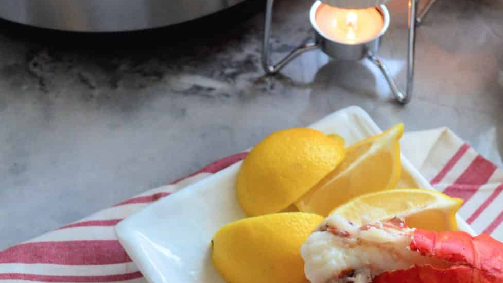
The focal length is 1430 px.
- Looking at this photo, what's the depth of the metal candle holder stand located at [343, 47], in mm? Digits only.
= 847
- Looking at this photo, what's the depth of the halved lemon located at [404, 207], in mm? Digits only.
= 706
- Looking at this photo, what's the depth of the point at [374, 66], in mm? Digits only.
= 863
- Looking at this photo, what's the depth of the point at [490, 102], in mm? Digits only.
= 841
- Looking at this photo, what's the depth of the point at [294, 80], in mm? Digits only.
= 858
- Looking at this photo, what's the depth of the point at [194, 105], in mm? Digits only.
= 840
